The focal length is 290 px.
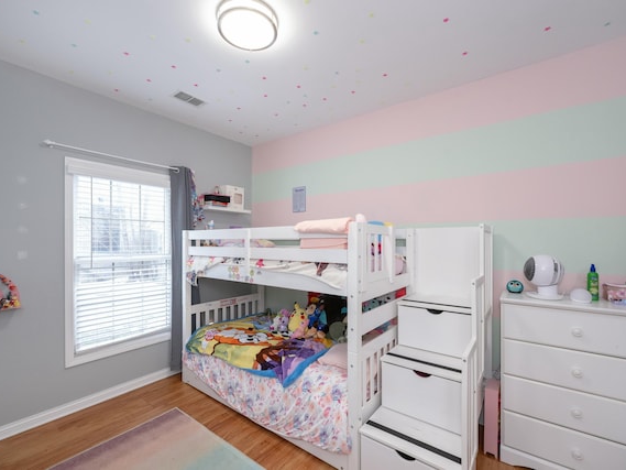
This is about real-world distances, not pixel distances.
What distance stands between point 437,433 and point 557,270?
1.18 m

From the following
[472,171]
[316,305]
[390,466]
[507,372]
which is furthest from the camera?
[316,305]

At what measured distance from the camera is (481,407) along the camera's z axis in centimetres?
209

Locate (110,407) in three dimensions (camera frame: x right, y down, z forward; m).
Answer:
(-1.63, 1.39, 2.31)

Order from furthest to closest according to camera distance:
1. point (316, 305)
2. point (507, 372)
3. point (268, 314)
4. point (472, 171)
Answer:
point (268, 314)
point (316, 305)
point (472, 171)
point (507, 372)

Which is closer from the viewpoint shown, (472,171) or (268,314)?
(472,171)

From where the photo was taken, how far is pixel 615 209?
1.86m

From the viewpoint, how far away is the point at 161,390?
2.60 meters

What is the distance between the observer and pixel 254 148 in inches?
147

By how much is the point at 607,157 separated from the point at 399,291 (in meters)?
1.51

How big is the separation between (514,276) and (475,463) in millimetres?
1202

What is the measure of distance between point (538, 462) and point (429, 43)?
2548 mm

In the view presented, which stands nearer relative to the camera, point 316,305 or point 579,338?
point 579,338

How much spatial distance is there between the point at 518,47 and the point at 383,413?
2407 millimetres

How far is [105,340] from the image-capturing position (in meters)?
2.44

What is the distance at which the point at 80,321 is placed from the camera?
2304 mm

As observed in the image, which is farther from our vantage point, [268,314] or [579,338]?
[268,314]

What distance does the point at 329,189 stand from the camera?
3069mm

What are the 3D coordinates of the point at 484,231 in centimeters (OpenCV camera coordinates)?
(109, -2, 192)

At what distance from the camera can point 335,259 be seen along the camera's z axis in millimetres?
1749

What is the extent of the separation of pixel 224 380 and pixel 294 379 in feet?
2.38

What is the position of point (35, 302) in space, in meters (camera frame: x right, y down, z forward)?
(-2.02, 0.49, 2.07)

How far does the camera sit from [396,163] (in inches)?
104
